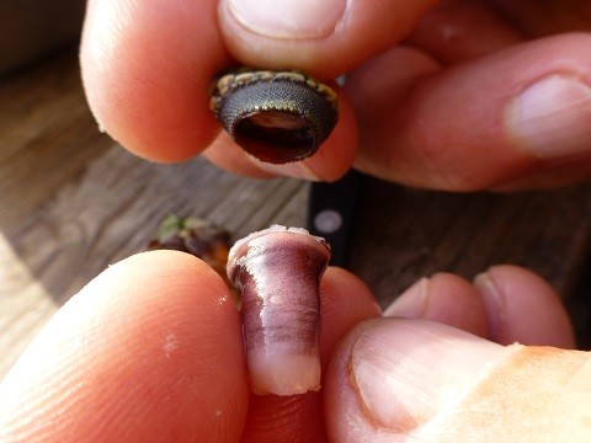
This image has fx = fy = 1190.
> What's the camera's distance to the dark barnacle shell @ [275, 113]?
Around 13.1 cm.
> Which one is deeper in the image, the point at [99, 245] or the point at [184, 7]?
Farther: the point at [99, 245]
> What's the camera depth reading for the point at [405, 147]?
Approximately 16.5 cm.
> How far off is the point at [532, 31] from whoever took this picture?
About 18.0 cm.
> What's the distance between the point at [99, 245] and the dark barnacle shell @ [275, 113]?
Roughly 5.2 cm in a straight line.
